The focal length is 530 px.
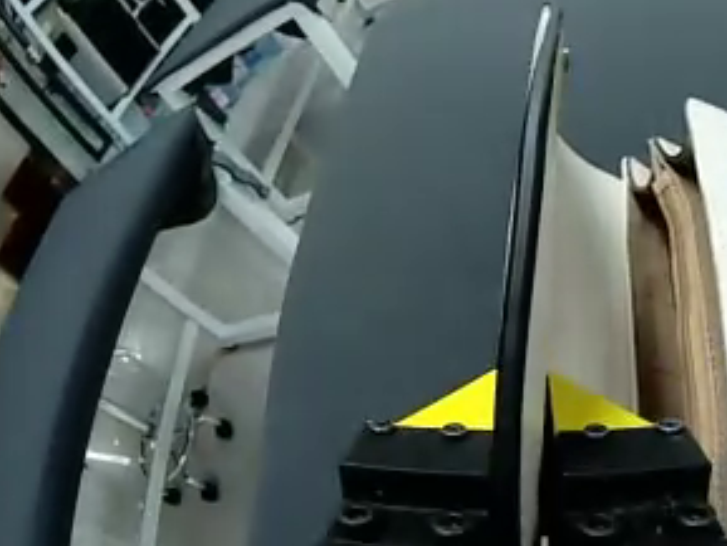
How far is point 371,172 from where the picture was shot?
1.656ft

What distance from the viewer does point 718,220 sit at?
0.136m

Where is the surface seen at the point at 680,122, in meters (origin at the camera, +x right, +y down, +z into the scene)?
(0.218, -0.103, 0.312)

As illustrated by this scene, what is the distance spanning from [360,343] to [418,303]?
53 mm

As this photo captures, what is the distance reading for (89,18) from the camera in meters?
2.927

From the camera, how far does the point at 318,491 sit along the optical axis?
34.3 cm

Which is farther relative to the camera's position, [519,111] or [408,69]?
[408,69]

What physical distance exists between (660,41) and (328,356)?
1.235 feet

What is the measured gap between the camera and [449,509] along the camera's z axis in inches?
3.16

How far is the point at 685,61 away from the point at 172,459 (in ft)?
5.959

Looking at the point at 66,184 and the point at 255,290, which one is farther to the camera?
the point at 66,184

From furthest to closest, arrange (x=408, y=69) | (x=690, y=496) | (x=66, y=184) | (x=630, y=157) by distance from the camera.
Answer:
(x=66, y=184)
(x=408, y=69)
(x=630, y=157)
(x=690, y=496)

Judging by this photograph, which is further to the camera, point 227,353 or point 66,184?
point 66,184

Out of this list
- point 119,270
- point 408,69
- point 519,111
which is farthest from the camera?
point 119,270

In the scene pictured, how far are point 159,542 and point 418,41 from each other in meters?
1.747

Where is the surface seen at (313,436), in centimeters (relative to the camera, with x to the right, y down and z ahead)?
(-4.1, 11.6, 37.1)

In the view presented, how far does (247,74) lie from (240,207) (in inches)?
107.03

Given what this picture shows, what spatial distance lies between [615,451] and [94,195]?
4.331ft

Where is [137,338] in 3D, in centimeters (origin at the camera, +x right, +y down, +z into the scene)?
(-96.3, 29.5, 208.8)

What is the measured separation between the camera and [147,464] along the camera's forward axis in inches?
63.35

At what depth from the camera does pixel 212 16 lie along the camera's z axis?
5.638ft

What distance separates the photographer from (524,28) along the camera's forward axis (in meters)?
0.494

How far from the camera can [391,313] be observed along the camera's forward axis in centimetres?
38.8
